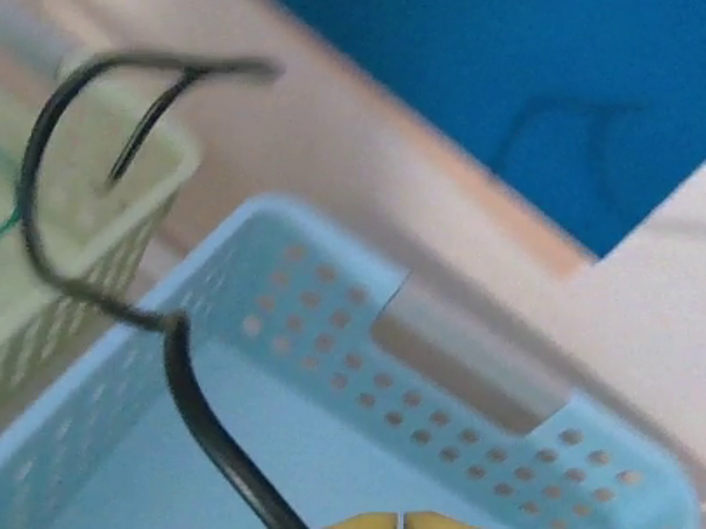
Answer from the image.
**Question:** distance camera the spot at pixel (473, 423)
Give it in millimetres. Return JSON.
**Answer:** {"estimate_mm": 292}

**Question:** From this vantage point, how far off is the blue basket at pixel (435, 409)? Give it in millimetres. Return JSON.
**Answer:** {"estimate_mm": 293}

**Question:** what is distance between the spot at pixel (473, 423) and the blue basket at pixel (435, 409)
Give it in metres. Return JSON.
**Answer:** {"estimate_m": 0.018}

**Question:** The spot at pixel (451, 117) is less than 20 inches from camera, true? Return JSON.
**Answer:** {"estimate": true}

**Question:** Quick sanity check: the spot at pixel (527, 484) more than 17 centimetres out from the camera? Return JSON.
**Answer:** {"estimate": true}

